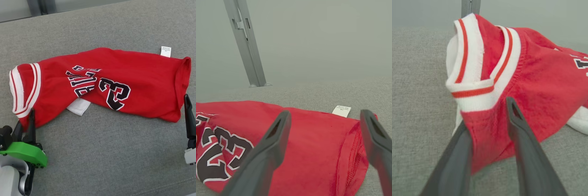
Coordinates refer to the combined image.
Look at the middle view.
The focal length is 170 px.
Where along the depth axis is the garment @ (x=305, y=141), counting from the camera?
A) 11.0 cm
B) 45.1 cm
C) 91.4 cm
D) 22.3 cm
D) 22.3 cm
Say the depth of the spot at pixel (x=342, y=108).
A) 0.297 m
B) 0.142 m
A) 0.297 m
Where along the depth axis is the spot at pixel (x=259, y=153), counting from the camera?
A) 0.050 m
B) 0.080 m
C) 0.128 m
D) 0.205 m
B) 0.080 m
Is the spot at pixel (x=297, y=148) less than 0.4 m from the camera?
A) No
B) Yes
B) Yes
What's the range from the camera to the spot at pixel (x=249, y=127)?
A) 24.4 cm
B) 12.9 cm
A) 24.4 cm
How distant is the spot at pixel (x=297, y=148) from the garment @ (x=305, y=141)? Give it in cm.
1.8 cm
